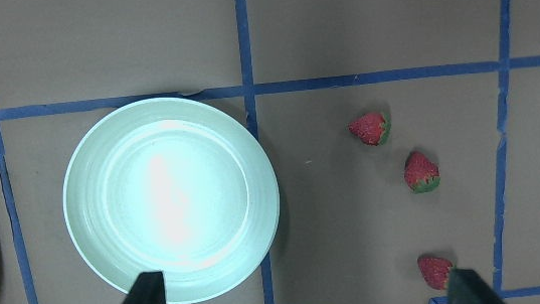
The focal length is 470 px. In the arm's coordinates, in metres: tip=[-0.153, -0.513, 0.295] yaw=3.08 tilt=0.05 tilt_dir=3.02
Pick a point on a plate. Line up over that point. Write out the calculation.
Plate: at (170, 200)
Spot straight below the gripper: (274, 144)
Offset right in the image ≈ -0.101 m
Offset up in the image ≈ -0.052 m
Image right, in the arm's axes = (cos(yaw), sin(yaw)) = (cos(3.08), sin(3.08)) = (-0.998, 0.062)
Image up, in the arm's axes = (-sin(yaw), cos(yaw)) = (-0.062, -0.998)
Move = offset right × image right + offset up × image up = -0.101 × (-0.998, 0.062) + (-0.052) × (-0.062, -0.998) = (0.104, 0.046) m
Target = tip + move = (-0.153, -0.513) + (0.104, 0.046) = (-0.049, -0.467) m
Length of the move = √(0.104² + 0.046²) = 0.114 m
Already lined up (within 0.02 m)? 0.114 ≥ 0.02, so no
